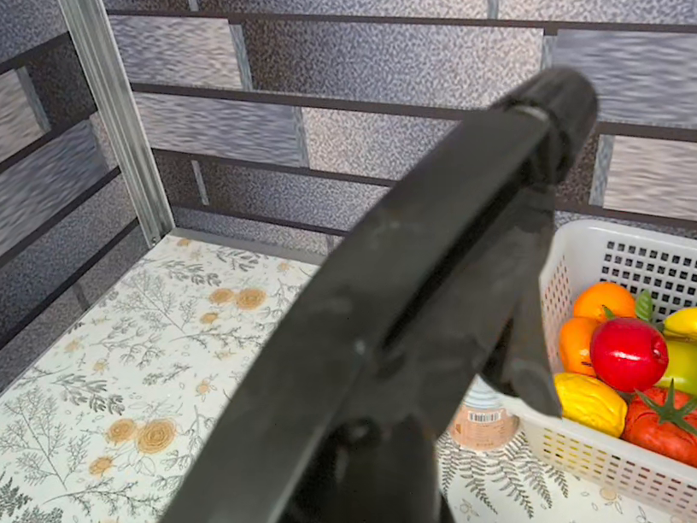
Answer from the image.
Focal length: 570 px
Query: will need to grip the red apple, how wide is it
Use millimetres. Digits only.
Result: 61
